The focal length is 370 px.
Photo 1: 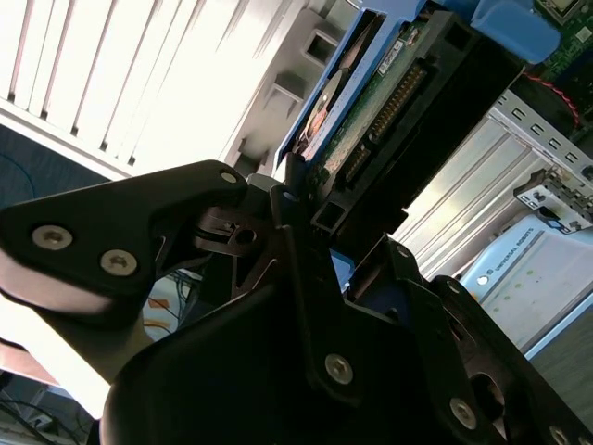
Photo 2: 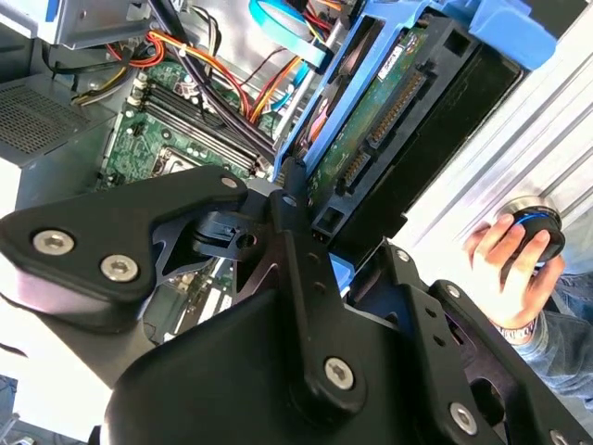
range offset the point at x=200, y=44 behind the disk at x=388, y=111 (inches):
10
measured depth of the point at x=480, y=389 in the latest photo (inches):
4
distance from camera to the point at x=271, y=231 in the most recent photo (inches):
4
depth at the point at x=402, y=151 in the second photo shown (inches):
5
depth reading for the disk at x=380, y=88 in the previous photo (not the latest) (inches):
4
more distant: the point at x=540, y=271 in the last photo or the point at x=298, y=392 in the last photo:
point at x=540, y=271 in the last photo
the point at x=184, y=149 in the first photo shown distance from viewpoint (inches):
19
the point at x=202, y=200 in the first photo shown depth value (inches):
4
